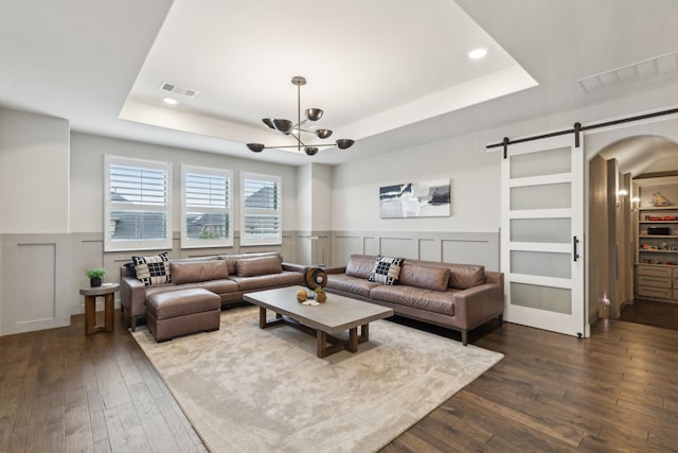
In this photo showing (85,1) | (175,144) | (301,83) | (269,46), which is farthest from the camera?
(175,144)

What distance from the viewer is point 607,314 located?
4656 millimetres

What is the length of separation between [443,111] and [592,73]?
145cm

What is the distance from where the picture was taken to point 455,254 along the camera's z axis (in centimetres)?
496

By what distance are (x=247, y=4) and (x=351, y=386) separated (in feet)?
10.1

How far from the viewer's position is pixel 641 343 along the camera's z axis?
11.6ft

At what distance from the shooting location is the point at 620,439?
1959 millimetres

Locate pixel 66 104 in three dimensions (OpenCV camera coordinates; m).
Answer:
(-3.13, -1.40, 3.66)

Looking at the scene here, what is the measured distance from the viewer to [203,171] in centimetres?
591

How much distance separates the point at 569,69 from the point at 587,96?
77 centimetres

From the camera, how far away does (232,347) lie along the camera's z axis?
3.43m

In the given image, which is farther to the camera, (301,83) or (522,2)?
(301,83)

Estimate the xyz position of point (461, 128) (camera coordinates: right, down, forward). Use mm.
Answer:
(1751, -1395, 4559)

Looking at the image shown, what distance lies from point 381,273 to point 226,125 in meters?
3.38

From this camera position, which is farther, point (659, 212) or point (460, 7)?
point (659, 212)

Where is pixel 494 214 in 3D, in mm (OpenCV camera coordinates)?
(2217, -166, 4551)

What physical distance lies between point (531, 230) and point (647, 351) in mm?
1658

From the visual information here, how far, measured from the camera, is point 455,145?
4957mm

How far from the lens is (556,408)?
2.28 m

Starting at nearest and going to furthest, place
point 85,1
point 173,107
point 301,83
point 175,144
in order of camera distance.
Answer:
point 85,1, point 301,83, point 173,107, point 175,144

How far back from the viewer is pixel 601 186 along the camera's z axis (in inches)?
179

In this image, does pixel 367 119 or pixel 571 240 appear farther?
pixel 367 119

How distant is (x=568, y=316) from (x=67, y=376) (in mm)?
5229
